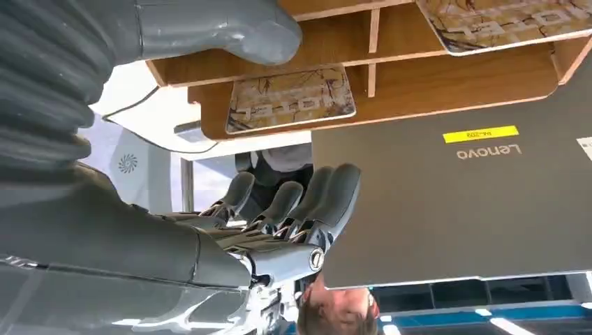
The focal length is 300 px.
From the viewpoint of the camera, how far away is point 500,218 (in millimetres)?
269

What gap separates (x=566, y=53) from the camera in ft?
0.498

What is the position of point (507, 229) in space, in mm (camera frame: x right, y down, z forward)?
(185, 53, 263)

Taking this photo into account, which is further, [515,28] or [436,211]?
[436,211]

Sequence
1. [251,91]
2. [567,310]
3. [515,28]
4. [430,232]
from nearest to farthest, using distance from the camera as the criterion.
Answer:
[515,28]
[251,91]
[430,232]
[567,310]

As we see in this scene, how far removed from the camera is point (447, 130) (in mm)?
328

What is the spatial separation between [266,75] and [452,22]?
82 mm

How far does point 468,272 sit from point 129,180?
1.446 m

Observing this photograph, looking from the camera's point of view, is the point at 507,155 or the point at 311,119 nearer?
the point at 311,119

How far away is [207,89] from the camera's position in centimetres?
17.8

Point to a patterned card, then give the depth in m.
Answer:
(290, 98), 0.135 m

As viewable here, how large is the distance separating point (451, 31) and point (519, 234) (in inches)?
9.10

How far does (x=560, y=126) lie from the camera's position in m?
0.307

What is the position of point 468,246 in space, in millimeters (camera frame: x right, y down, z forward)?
(150, 66, 262)

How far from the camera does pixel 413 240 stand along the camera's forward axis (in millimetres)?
272

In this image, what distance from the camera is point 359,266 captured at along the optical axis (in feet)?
0.876

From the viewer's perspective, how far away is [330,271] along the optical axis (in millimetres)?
267

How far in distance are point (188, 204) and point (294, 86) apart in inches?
78.26

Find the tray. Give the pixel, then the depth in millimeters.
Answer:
[370, 52], 143 millimeters
